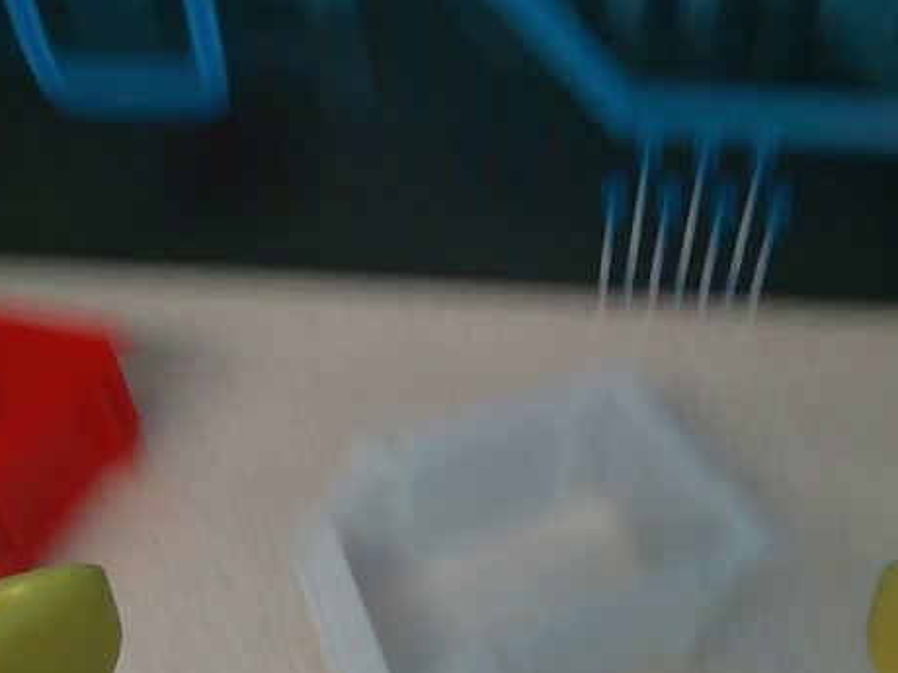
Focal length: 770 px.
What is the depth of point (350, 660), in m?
0.310
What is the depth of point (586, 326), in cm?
55.2
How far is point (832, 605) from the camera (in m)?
0.375
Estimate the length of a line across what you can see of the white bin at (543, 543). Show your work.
True span ≈ 18.9 cm
Edge pixels: (320, 633), (715, 470)
Span in the image = √((715 − 320)² + (633 − 470)²) = 427 px
